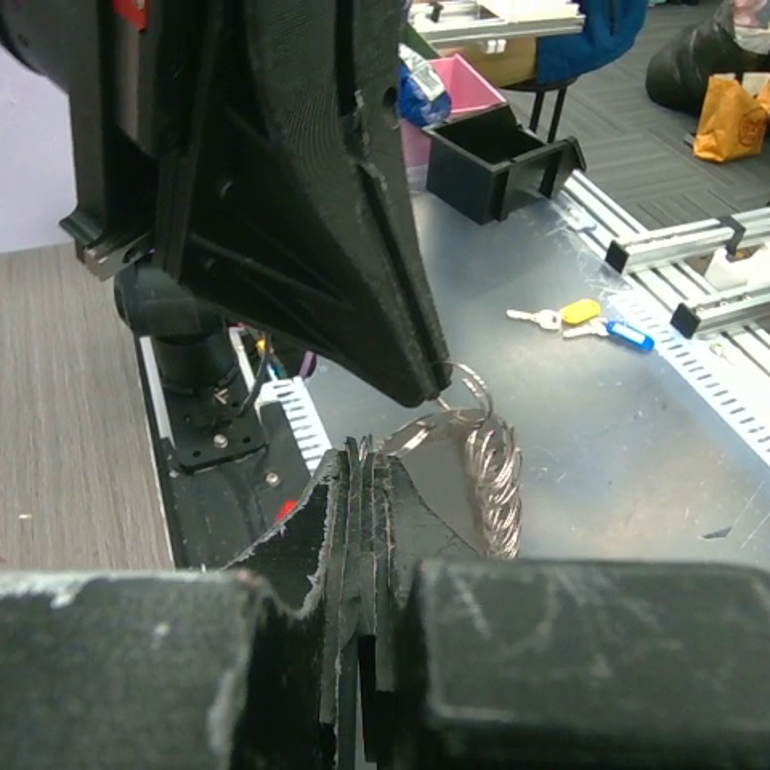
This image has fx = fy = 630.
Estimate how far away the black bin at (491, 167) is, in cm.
72.4
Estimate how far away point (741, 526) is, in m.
0.47
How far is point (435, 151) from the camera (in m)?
0.74
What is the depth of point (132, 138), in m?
0.13
